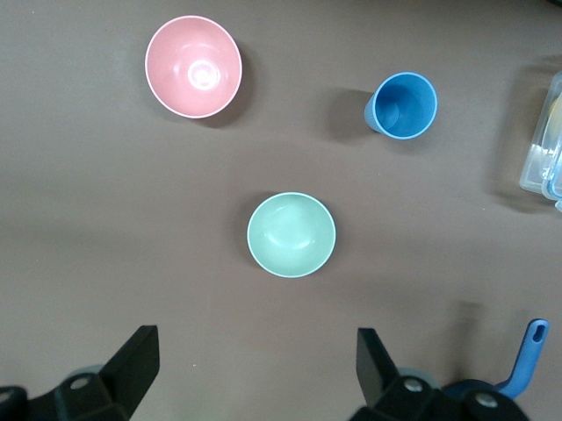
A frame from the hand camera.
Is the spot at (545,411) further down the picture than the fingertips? Yes.
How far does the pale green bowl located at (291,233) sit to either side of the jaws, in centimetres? Right 2.9 cm.
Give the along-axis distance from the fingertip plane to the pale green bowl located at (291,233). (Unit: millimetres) 409 mm.
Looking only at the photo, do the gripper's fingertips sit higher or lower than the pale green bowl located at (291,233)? Lower.
